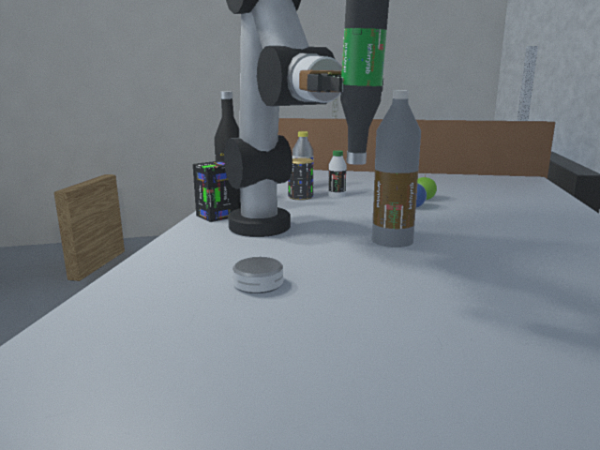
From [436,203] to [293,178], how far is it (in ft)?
1.31

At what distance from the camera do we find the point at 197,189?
3.902 ft

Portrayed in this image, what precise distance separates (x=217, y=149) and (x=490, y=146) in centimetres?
98.1

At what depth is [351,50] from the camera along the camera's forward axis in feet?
2.21

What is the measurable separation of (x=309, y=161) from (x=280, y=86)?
0.49 metres

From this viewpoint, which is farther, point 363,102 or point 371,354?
point 363,102

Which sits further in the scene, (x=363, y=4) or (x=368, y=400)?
(x=363, y=4)

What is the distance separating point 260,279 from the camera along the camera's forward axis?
776mm

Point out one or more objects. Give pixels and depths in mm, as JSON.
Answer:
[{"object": "bottle", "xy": [396, 174], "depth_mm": 951}, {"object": "can", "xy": [258, 275], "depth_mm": 775}]

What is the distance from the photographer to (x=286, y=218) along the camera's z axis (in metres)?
1.09

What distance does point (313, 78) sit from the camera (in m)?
0.72

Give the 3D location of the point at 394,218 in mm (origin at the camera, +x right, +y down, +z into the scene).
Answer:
(190, -12, 978)

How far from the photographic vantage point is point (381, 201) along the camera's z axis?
3.221ft

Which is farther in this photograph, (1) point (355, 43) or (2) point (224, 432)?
(1) point (355, 43)

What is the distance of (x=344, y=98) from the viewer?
70.1cm

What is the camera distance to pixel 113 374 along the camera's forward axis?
0.57m

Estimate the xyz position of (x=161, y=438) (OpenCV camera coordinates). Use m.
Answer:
(-0.135, 0.209, 0.473)

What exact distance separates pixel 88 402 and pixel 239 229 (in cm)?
57.8
